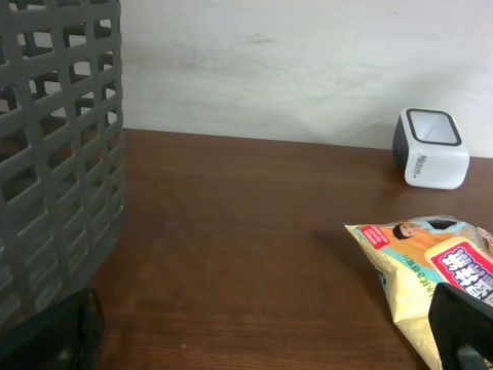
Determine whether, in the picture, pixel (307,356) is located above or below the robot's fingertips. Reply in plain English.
Pixel (307,356) appears below the robot's fingertips in the picture.
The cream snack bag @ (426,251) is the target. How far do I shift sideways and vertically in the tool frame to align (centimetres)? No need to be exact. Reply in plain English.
To line the gripper up with the cream snack bag @ (426,251) in its own frame, it should move 15 centimetres right and 12 centimetres down.
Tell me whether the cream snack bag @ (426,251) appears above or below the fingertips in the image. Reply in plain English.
The cream snack bag @ (426,251) appears above the fingertips in the image.
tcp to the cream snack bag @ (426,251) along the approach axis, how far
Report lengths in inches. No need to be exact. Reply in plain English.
Moving straight along its axis, the tool tip reaches the level of the cream snack bag @ (426,251) after 7 inches.
